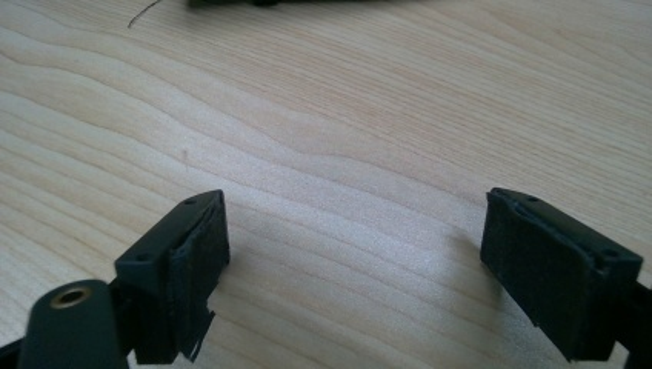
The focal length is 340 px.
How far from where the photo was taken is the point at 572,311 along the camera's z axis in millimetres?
62

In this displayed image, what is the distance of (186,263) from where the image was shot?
0.198 feet

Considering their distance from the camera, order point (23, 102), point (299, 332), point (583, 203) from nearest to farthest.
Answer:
1. point (299, 332)
2. point (583, 203)
3. point (23, 102)

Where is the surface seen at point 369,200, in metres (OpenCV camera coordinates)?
(0.015, 0.006, 0.113)

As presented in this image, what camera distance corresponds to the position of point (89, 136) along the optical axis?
0.412 feet

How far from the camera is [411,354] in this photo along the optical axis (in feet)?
0.30

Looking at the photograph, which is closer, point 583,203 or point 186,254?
point 186,254

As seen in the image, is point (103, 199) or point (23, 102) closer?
point (103, 199)

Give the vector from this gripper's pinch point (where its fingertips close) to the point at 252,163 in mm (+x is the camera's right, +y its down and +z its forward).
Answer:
(-35, -14, 8)

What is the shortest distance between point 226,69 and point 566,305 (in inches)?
5.46

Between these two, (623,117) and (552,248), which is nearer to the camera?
(552,248)

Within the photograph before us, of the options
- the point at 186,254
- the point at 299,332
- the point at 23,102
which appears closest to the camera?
the point at 186,254

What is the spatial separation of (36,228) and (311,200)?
0.09 metres

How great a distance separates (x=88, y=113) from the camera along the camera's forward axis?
0.430 ft

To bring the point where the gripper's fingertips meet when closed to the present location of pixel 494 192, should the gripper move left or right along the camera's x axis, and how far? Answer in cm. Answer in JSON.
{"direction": "right", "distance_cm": 3.5}

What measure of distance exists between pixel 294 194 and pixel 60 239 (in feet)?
0.25

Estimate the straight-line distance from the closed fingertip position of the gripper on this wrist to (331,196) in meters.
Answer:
0.007

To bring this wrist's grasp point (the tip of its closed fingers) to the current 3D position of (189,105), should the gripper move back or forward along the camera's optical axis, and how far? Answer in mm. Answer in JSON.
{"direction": "forward", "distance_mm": 21}

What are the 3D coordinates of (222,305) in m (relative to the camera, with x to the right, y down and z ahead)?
(-0.030, 0.035, 0.097)

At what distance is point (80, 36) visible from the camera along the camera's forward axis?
0.503ft

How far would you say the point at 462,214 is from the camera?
11.1cm

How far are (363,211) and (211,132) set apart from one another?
0.06 m

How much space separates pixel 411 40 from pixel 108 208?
0.460ft

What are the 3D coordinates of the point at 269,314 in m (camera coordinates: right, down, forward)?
(-0.016, 0.037, 0.095)

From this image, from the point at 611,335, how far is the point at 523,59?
0.412ft

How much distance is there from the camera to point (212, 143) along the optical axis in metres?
0.12

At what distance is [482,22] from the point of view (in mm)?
159
